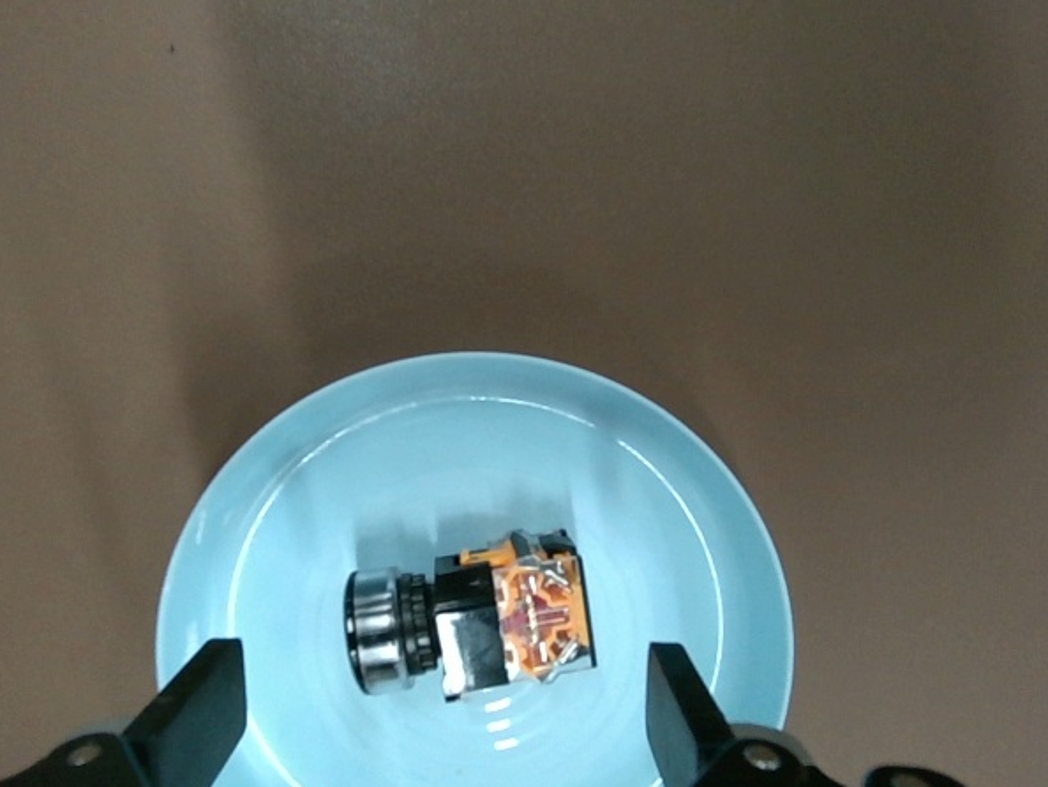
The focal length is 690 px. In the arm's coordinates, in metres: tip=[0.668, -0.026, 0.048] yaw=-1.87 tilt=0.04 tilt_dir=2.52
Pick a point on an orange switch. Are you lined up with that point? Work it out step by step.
Orange switch: at (475, 623)
Where the gripper would land: (451, 642)
Error right in the image ≈ 0.007 m
Error up in the image ≈ 0.005 m
Image right, in the arm's axes = (cos(yaw), sin(yaw)) = (cos(-1.87), sin(-1.87)) = (-0.295, -0.956)
Image up, in the arm's axes = (-sin(yaw), cos(yaw)) = (0.956, -0.295)
Move = error right × image right + error up × image up = 0.007 × (-0.295, -0.956) + 0.005 × (0.956, -0.295) = (0.003, -0.008) m
Target = tip + move = (0.668, -0.026) + (0.003, -0.008) = (0.671, -0.034) m
Distance to move = √(0.003² + (-0.008)²) = 0.009 m
Lined up (within 0.02 m)? 0.009 < 0.02, so yes
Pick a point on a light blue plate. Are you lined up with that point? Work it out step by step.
Light blue plate: at (307, 503)
Where the gripper would land: (451, 642)
Error right in the image ≈ -0.044 m
Error up in the image ≈ 0.034 m
Image right, in the arm's axes = (cos(yaw), sin(yaw)) = (cos(-1.87), sin(-1.87)) = (-0.295, -0.956)
Image up, in the arm's axes = (-sin(yaw), cos(yaw)) = (0.956, -0.295)
Move = error right × image right + error up × image up = -0.044 × (-0.295, -0.956) + 0.034 × (0.956, -0.295) = (0.045, 0.032) m
Target = tip + move = (0.668, -0.026) + (0.045, 0.032) = (0.713, 0.006) m
Distance to move = √(0.045² + 0.032²) = 0.055 m
Lined up (within 0.02 m)? 0.055 ≥ 0.02, so no
